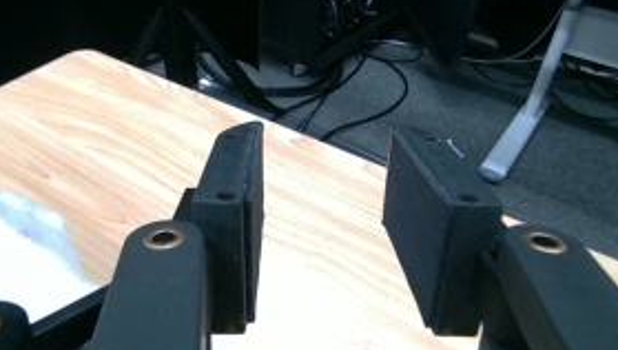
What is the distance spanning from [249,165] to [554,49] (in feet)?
5.04

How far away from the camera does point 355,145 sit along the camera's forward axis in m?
1.46

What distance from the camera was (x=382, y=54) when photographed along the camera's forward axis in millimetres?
1884

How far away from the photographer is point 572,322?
55 millimetres

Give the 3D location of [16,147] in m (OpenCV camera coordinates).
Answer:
(-0.281, -0.027, 0.448)

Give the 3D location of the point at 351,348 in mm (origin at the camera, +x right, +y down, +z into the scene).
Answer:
(26, 110, 314)

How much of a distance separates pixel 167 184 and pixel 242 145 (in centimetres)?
33.9

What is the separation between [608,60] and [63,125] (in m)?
1.45

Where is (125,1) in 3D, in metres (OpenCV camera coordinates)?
(-0.539, -0.510, 1.359)

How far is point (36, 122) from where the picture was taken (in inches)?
18.69

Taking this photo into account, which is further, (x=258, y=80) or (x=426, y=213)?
(x=258, y=80)

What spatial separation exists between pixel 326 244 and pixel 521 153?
1.24 meters

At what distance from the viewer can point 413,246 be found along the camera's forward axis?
9.2 centimetres

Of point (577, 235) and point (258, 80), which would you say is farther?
point (258, 80)

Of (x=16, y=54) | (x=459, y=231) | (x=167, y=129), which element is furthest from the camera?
(x=16, y=54)

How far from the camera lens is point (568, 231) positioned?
4.040 feet

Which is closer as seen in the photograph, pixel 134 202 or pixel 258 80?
pixel 134 202

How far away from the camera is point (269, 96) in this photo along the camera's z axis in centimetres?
161.1

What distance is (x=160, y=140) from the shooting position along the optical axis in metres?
0.46

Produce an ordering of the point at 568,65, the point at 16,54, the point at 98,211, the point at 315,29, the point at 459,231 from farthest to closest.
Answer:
the point at 568,65, the point at 315,29, the point at 16,54, the point at 98,211, the point at 459,231

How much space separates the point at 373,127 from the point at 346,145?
0.13m

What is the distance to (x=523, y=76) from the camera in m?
1.78

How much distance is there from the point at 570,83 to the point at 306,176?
5.439 ft
